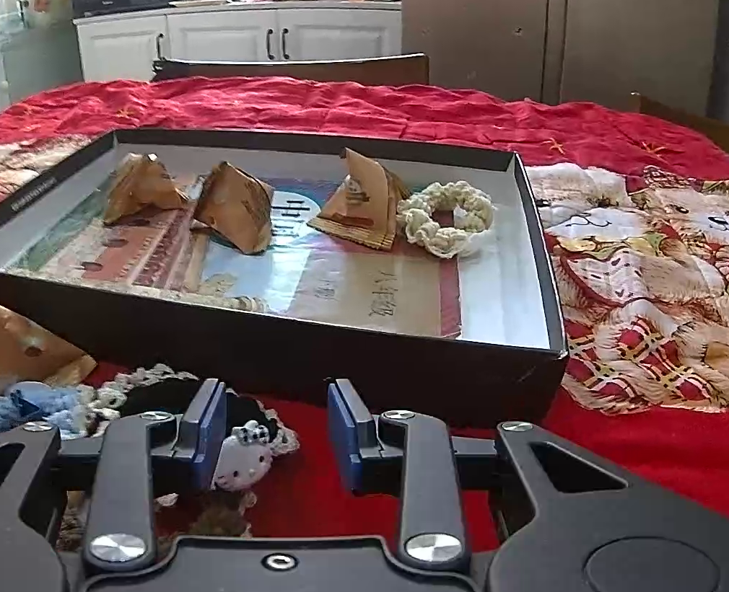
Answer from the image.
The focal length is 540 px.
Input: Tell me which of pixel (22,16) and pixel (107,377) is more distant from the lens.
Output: pixel (22,16)
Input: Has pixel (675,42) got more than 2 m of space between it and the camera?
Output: no
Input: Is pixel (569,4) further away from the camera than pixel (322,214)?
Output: yes
